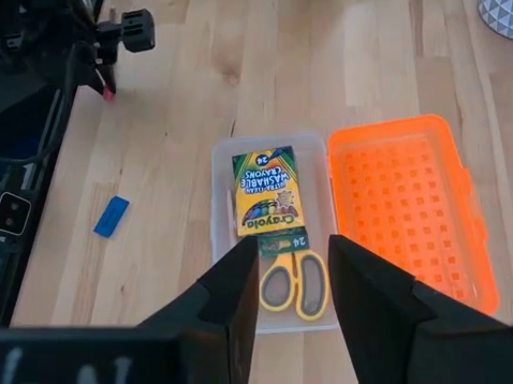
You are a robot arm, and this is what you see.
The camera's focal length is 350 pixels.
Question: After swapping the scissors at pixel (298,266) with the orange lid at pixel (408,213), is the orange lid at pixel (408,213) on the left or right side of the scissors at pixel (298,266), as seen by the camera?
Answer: left

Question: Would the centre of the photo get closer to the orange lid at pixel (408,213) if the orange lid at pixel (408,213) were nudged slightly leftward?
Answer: yes

